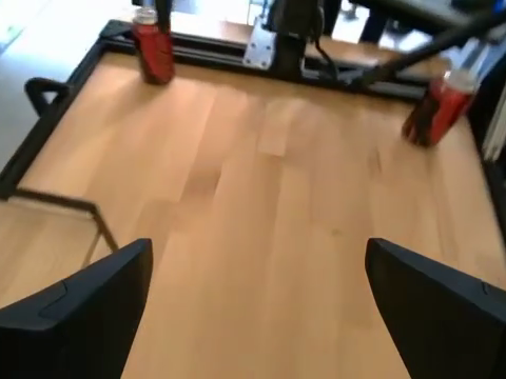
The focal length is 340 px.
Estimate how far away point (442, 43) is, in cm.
55.0
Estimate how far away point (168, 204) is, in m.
0.500
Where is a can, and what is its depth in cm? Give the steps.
Pixel: (152, 38)
Edge pixels: (136, 49), (171, 42)
Size in the image = √((171 - 136)² + (49 - 42)²) = 36 px
True size ≈ 5.9 cm
Depth = focal length × true size / size in the image = 340 × 5.9 / 36 = 55.7 cm
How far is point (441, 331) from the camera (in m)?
0.073
